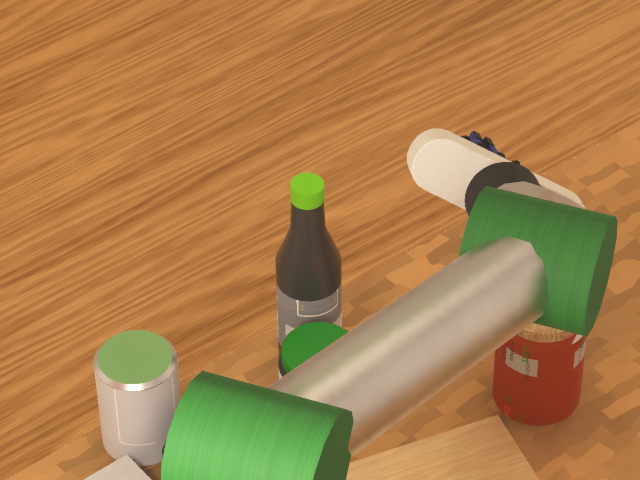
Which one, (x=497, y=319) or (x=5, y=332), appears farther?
(x=5, y=332)

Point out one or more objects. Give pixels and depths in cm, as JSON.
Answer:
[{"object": "can", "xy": [136, 394], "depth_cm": 189.1}]

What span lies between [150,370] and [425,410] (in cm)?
27.4

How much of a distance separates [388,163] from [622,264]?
1.057m

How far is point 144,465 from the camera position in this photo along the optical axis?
1.957m

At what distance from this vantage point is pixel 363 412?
1.381 meters

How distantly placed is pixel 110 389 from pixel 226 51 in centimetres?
153.5

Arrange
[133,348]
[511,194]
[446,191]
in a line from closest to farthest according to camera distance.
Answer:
[511,194] < [446,191] < [133,348]

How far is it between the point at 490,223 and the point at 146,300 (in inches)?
58.73

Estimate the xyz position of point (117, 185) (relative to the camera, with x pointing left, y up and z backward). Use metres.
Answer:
(0.295, 0.079, -3.147)

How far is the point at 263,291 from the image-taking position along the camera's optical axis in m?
2.987

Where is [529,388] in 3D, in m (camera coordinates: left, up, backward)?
(-0.190, -0.134, -1.955)

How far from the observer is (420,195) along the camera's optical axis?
10.256 feet

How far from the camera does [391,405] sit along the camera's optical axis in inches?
55.20

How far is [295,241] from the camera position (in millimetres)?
1925

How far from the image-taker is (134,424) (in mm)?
1919

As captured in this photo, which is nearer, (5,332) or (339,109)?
(5,332)

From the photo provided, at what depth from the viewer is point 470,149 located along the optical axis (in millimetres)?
1658
